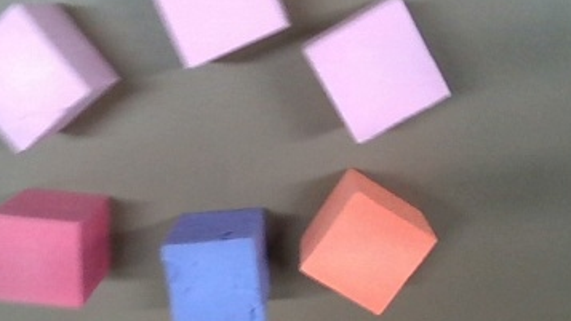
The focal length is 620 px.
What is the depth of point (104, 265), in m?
0.45
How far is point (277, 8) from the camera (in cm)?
33.7
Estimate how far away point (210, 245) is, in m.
0.38
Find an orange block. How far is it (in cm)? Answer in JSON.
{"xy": [368, 238], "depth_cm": 37.8}
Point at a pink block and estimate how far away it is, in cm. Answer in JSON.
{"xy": [31, 72], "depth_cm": 35.5}
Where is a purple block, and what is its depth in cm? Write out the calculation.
Pixel: (371, 63)
Opposite edges: (348, 18), (404, 120)
Apparent size = sqrt((404 - 348)^2 + (120 - 18)^2) = 116 px
Physical size: about 6.6 cm
Depth = focal length * physical size / apparent size = 620 * 6.6 / 116 = 35.3 cm
